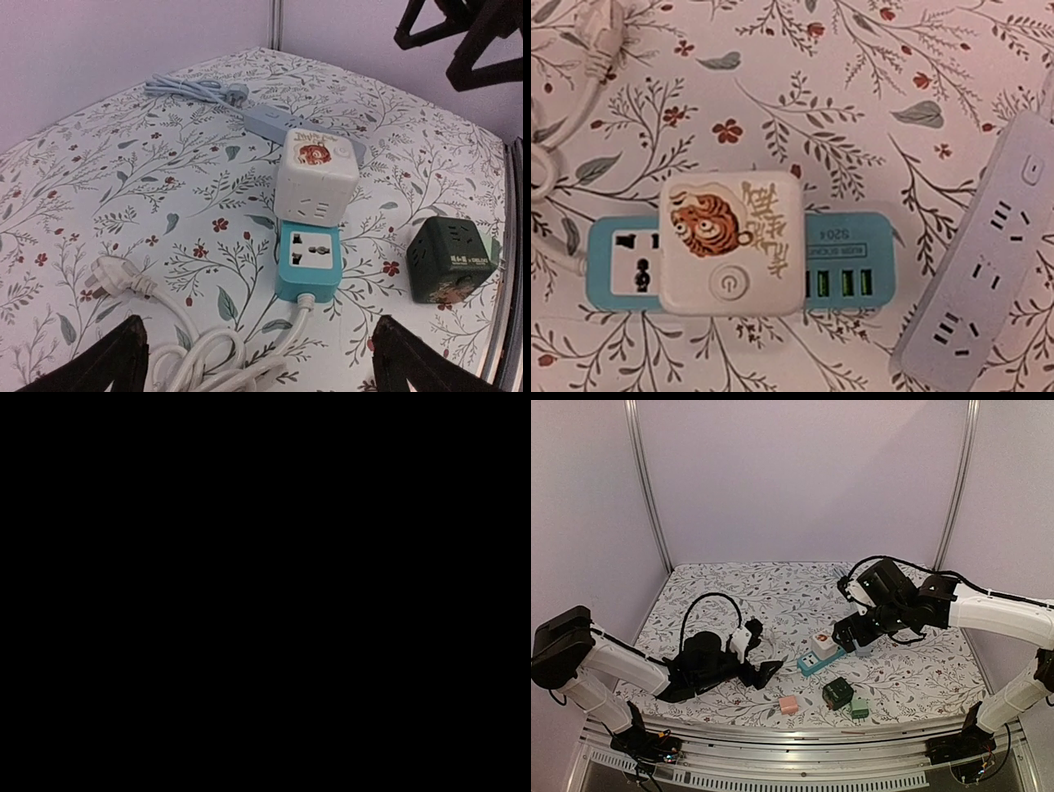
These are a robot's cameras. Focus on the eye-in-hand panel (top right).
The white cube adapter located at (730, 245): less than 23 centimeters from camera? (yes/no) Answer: Yes
